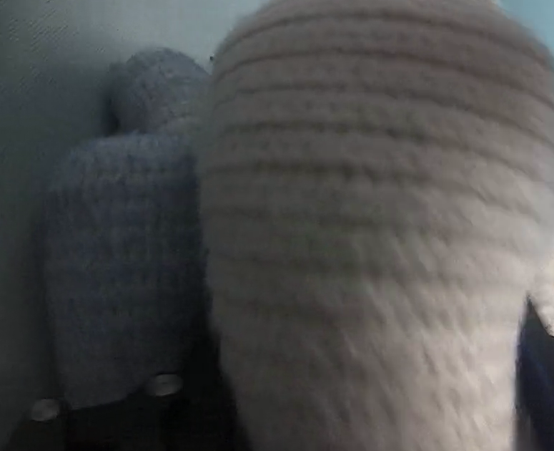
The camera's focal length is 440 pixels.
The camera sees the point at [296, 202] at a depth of three inches.
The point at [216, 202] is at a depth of three inches.
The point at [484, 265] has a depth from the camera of three inches.
